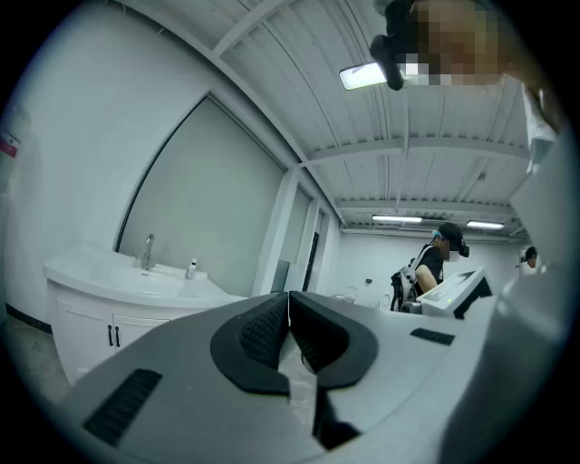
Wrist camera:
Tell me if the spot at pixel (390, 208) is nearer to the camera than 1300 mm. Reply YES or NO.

NO

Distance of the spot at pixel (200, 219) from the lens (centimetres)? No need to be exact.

114 cm

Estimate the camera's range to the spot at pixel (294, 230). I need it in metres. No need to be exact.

2.51 m

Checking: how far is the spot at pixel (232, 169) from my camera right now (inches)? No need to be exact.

54 in

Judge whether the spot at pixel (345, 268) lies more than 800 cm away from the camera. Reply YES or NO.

NO

